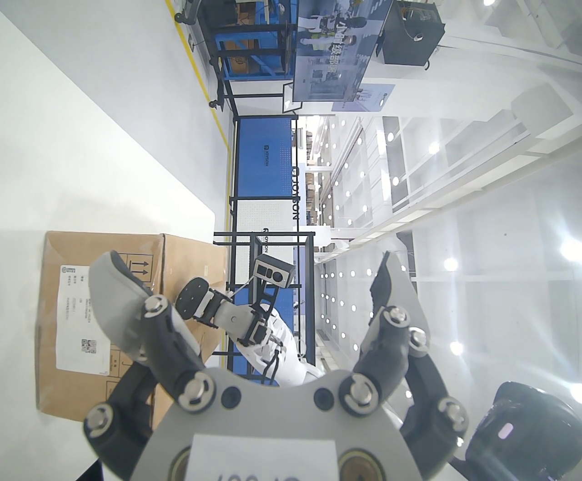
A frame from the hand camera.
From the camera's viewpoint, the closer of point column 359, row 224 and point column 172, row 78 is point column 172, row 78.
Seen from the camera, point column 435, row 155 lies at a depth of 4.09 meters.
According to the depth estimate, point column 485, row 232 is 3.95 meters from the camera.
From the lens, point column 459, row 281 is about 4.20 meters away.
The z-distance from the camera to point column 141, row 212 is 0.45 meters.
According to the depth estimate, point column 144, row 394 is 0.07 meters from the camera.
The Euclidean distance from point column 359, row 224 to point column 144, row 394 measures 6.37 meters.
